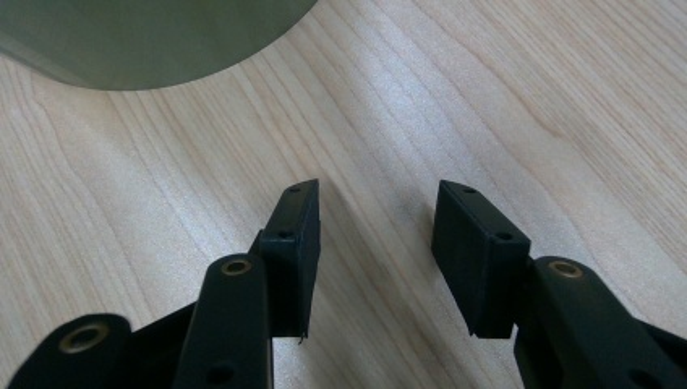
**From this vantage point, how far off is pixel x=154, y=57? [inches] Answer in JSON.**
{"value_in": 4.4}

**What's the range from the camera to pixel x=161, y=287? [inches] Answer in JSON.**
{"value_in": 4.4}

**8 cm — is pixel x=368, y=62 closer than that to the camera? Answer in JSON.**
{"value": false}

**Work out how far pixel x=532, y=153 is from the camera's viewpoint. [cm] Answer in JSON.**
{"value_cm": 11.7}

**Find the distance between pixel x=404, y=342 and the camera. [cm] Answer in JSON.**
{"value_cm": 10.5}

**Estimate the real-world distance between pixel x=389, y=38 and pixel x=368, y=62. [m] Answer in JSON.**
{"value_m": 0.013}

